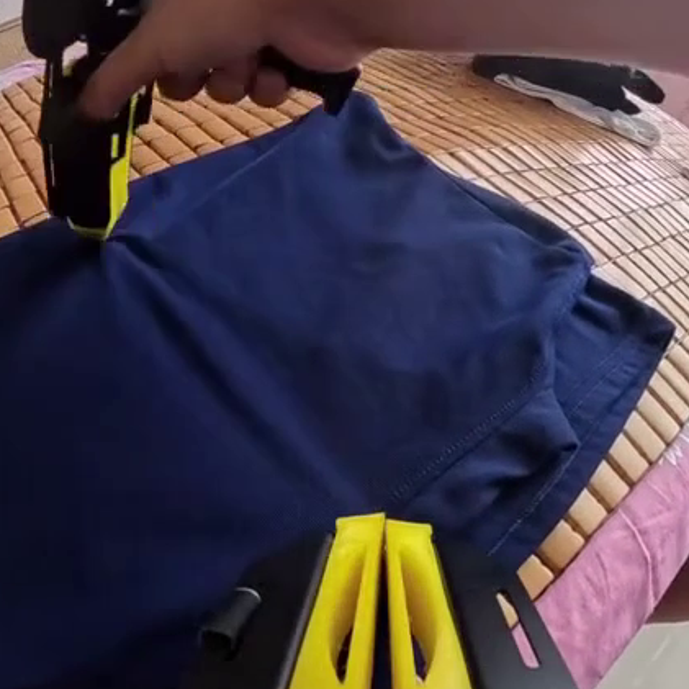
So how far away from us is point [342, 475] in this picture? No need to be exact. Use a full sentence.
By my estimate, point [342, 475] is 16 cm from the camera.
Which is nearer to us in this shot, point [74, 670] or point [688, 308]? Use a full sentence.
Of point [688, 308] and point [74, 670], the one nearer the lens is point [74, 670].
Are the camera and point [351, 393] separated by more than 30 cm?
Nope.
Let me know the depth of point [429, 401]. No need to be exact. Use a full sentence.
The distance from the camera to point [429, 401] is 19 cm.
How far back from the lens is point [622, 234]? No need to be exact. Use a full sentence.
The depth of point [622, 234] is 34 cm.
